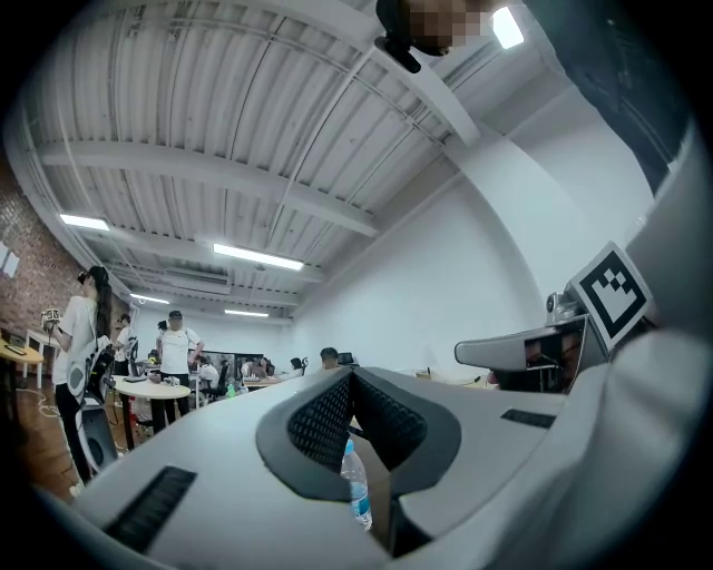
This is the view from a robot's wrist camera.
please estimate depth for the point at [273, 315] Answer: ~5.12m
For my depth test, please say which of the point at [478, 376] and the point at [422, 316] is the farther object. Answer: the point at [422, 316]
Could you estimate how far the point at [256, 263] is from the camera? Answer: ~2.41m
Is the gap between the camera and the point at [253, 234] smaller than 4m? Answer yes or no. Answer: yes
